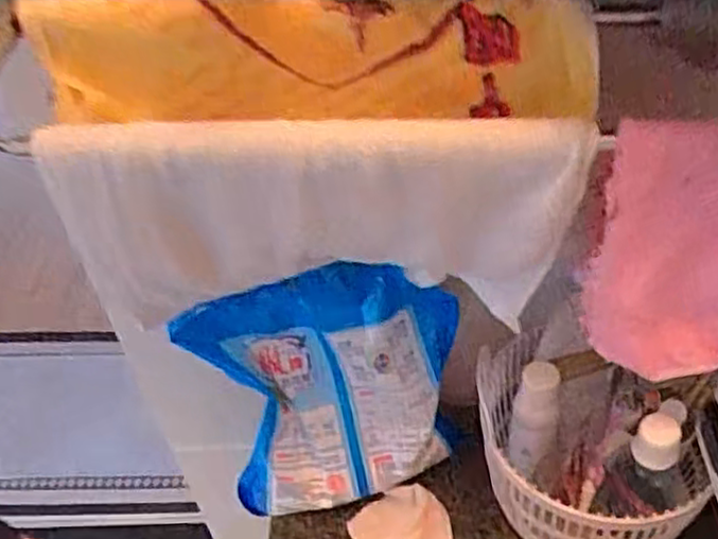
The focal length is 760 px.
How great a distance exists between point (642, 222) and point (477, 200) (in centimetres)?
10.8

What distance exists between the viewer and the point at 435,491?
736 millimetres

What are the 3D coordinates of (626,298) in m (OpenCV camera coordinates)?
(0.181, 0.019, 0.499)

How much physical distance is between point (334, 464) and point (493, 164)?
0.377m

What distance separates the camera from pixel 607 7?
458mm

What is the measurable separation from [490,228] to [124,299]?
0.271m

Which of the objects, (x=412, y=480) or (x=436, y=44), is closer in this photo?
(x=436, y=44)

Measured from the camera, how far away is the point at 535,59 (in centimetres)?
50.8

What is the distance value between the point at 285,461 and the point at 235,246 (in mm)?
268

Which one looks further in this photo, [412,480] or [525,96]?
[412,480]

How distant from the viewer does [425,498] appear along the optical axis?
0.735 m

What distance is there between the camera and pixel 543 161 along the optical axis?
0.435 metres

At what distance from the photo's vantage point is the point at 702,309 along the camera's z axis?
1.605 ft

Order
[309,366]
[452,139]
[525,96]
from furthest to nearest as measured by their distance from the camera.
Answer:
[309,366], [525,96], [452,139]

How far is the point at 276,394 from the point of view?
28.00 inches

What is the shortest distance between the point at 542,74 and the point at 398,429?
0.348 meters

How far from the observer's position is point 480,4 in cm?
45.4

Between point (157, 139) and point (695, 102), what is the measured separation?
1.163 ft

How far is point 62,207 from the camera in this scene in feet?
1.661

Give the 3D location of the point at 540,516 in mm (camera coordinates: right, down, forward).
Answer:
(152, 207, 612)

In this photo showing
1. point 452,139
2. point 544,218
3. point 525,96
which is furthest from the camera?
point 525,96

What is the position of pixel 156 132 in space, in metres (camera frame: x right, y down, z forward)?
(-0.115, -0.078, 0.464)

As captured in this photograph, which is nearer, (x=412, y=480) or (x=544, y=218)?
(x=544, y=218)
